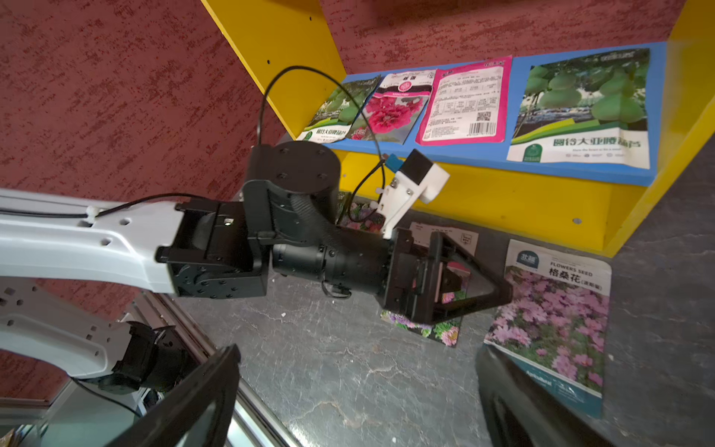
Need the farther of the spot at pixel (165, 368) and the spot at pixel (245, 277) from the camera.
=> I'd go with the spot at pixel (165, 368).
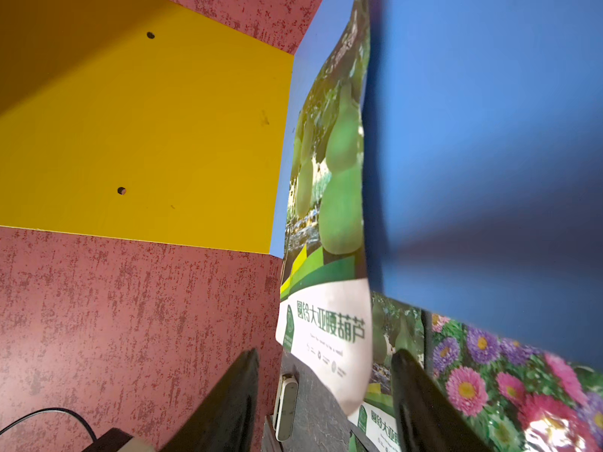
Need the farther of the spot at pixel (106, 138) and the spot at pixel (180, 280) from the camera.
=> I'd go with the spot at pixel (180, 280).
